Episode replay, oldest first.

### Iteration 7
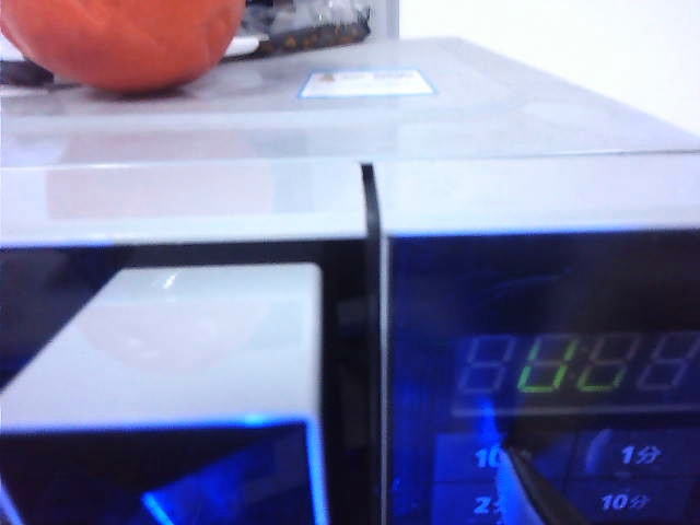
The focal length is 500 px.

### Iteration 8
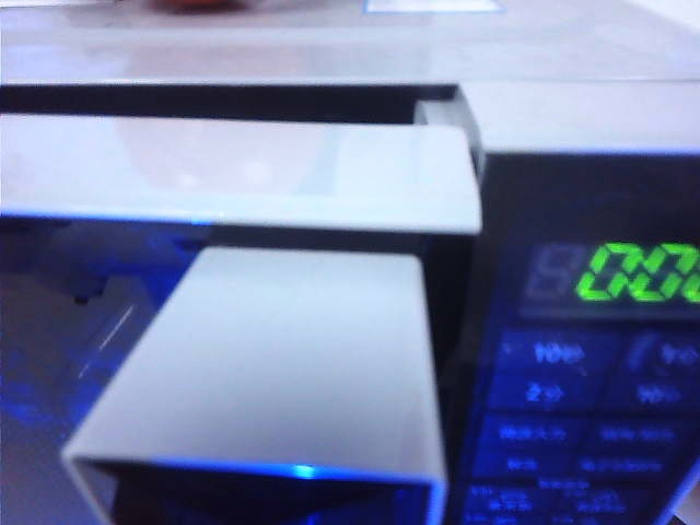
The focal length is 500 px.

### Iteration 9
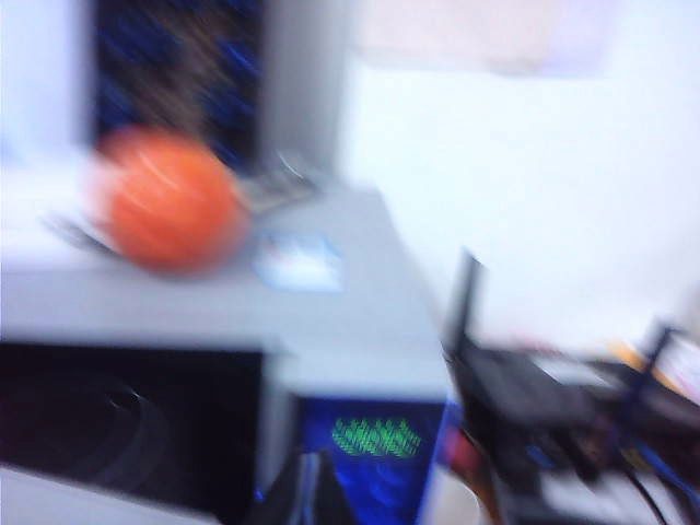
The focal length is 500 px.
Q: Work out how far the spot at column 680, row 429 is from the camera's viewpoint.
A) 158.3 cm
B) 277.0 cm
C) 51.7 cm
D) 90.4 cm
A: C) 51.7 cm
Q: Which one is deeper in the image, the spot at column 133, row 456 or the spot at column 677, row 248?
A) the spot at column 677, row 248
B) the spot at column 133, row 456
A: A) the spot at column 677, row 248
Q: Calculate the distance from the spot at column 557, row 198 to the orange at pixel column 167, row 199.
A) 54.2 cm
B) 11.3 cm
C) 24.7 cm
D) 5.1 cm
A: A) 54.2 cm
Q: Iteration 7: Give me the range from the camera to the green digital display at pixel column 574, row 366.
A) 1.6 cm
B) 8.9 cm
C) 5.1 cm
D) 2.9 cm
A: B) 8.9 cm
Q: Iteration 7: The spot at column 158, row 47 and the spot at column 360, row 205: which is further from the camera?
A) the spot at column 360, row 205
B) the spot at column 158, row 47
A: B) the spot at column 158, row 47
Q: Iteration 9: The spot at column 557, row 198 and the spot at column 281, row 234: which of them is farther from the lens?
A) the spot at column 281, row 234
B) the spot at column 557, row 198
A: B) the spot at column 557, row 198
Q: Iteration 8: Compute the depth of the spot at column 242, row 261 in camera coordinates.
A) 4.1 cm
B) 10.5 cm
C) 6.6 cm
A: C) 6.6 cm
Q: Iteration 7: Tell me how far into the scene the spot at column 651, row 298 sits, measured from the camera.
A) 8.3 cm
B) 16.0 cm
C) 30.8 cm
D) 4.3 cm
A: A) 8.3 cm
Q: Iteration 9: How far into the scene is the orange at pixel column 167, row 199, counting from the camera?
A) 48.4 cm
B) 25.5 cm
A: B) 25.5 cm
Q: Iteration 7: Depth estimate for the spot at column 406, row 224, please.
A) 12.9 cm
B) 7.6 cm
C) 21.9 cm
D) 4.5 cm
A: B) 7.6 cm
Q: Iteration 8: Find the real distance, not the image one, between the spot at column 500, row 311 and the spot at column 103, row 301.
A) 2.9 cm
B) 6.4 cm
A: B) 6.4 cm
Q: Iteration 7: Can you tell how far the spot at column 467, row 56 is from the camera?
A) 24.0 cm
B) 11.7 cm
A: A) 24.0 cm
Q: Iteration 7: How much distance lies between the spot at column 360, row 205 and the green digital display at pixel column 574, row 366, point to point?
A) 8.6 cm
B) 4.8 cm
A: B) 4.8 cm
